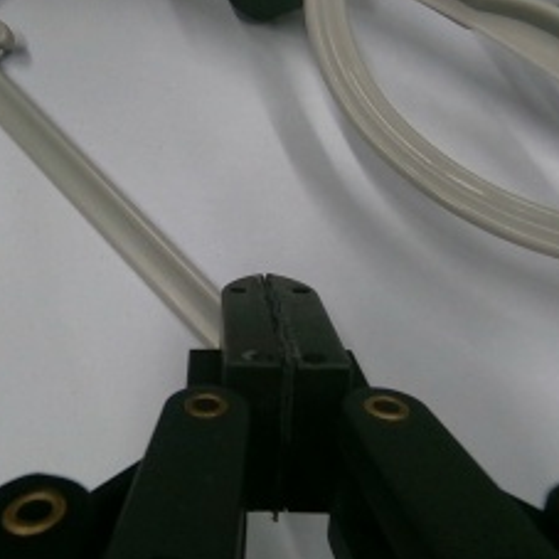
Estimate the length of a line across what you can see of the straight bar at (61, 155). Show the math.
Real size ~ 1.3 cm
Edges: (45, 172), (75, 142)
Apparent size = sqrt((75 - 45)**2 + (172 - 142)**2) = 42 px
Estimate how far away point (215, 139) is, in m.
0.159
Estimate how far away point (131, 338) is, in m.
0.122
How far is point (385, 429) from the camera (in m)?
0.065
